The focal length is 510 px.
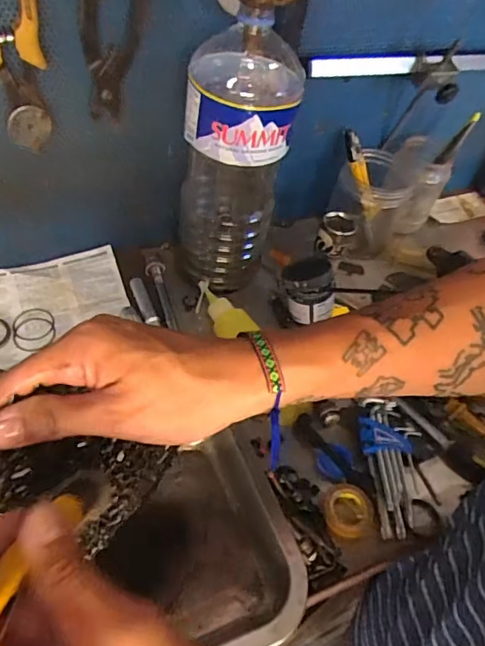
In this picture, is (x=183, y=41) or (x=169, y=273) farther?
(x=169, y=273)

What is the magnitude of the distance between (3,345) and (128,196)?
0.670 feet

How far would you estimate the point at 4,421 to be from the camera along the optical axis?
25.0 centimetres

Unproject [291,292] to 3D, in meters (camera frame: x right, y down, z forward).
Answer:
(0.053, -0.034, 0.558)

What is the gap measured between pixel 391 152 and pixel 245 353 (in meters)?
0.522

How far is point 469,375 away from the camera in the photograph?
29.9cm

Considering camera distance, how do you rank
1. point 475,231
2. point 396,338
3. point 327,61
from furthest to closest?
1. point 475,231
2. point 327,61
3. point 396,338

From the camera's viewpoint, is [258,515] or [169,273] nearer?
[258,515]

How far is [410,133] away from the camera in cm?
67.2

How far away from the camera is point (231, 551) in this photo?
411 millimetres

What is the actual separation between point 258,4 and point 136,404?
318mm

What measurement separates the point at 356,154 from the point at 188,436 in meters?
0.482

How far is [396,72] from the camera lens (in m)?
0.563

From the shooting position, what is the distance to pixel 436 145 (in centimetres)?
69.6

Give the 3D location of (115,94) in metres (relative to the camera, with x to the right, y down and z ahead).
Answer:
(-0.117, -0.211, 0.452)

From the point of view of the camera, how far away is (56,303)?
0.550 meters

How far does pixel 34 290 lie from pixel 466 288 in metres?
0.441

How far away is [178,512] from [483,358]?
0.877ft

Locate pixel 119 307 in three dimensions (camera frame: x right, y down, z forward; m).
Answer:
(-0.136, -0.018, 0.558)

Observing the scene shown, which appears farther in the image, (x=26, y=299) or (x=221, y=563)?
(x=26, y=299)

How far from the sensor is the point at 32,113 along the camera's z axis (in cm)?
43.3

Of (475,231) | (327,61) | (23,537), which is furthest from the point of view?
(475,231)

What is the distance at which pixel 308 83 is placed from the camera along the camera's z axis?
0.530m
